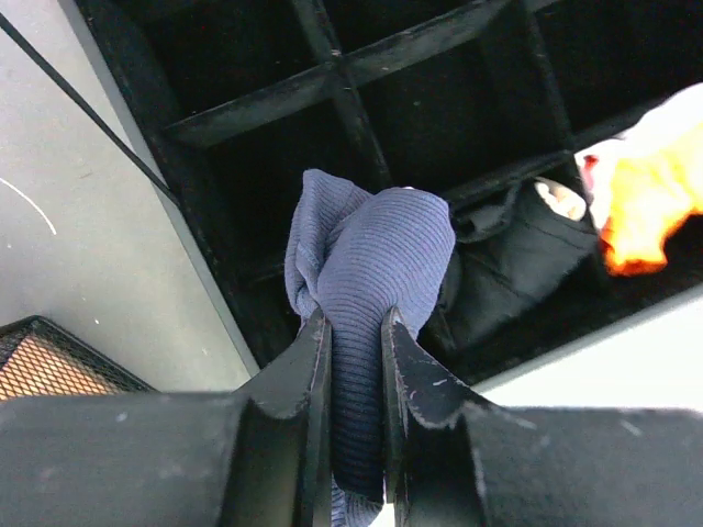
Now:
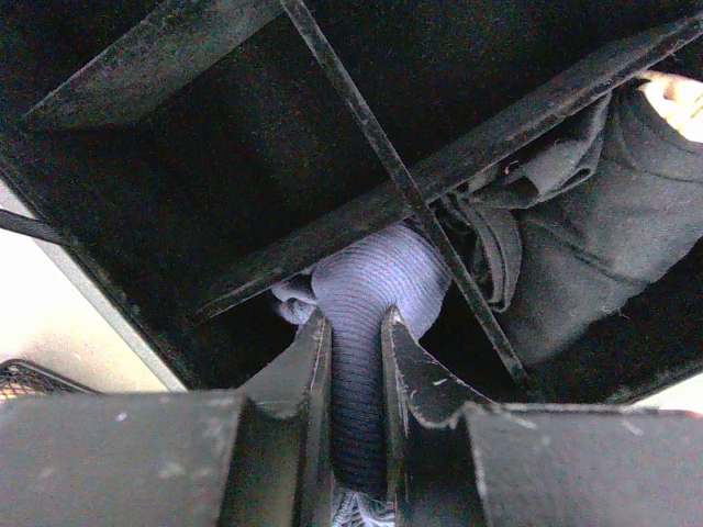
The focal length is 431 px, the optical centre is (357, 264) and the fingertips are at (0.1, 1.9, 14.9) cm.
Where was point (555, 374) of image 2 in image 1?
[475, 354]
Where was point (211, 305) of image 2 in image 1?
[259, 271]
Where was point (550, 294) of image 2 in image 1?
[476, 301]
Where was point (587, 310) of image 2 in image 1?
[498, 313]
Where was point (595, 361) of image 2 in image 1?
[500, 346]
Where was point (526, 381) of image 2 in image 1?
[457, 357]
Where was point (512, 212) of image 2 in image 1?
[459, 245]
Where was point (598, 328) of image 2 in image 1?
[503, 328]
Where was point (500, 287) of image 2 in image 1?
[446, 292]
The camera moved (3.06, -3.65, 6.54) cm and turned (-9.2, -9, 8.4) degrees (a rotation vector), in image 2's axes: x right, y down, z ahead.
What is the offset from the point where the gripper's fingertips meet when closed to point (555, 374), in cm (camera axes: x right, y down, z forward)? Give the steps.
In image 1: (475, 354)
Lens distortion: small
Without the rotation = (475, 354) rotated by (9.2, 9, -8.4) degrees = (556, 263)
Parallax in y = 263 - 374 = -111 px
Pixels from centre = 263 - 264 = -1 px
Depth = (focal length · move down - pixels from centre · move ahead) / parallax = (431 · (-3.65) - (-1) · 6.54) / (-111) = (-1573.15 - (-6.54)) / (-111) = -1566.61 / (-111) = 14.1 cm
Right of the camera ≈ 6.6 cm
Down from the camera ≈ 3.7 cm
From the fingertips = (right, down, depth) - fingertips = (6.6, 3.7, 14.1) - (0.1, 1.9, 14.9) = (6.5, 1.8, -0.8) cm
Would closing now pinch that exact spot? no
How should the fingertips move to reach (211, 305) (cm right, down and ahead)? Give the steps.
In image 1: (259, 271)
Lens distortion: small
Without the rotation = (259, 271) rotated by (9.2, 9, -8.4) degrees = (325, 211)
Parallax in x = 325 - 211 = 114 px
Pixels from centre = 325 - 357 = -32 px
Depth = (focal length · move right - pixels from centre · move ahead) / parallax = (431 · 3.06 - (-32) · 6.54) / 114 = (1318.86 - (-209.28)) / 114 = 1528.14 / 114 = 13.4 cm
Right of the camera = (x - centre x) · depth / focal length = (211 - 357) · 13.4 / 431 = -4.5 cm
Down from the camera = (y - centre y) · depth / focal length = (305 - 264) · 13.4 / 431 = 1.3 cm
From the fingertips = (right, down, depth) - fingertips = (-4.5, 1.3, 13.4) - (0.1, 1.9, 14.9) = (-4.6, -0.6, -1.5) cm
Would closing now pinch that exact spot? maybe
